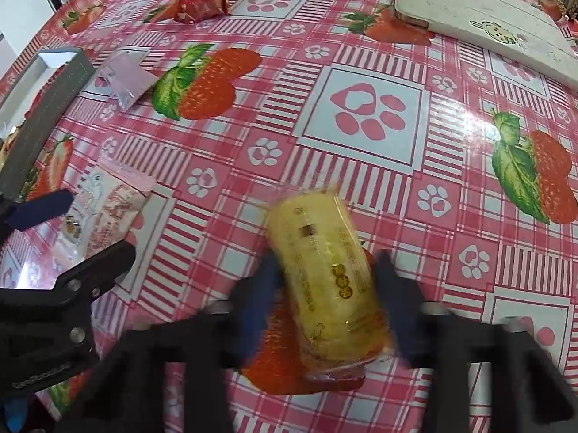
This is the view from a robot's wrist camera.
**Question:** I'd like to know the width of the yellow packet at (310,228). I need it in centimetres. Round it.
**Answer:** About 4 centimetres, judging by the image.

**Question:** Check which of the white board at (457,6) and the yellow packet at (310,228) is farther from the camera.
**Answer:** The white board lies farther out.

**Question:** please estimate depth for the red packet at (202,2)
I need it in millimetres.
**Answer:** 202 millimetres.

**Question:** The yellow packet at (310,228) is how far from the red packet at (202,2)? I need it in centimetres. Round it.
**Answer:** 24 centimetres

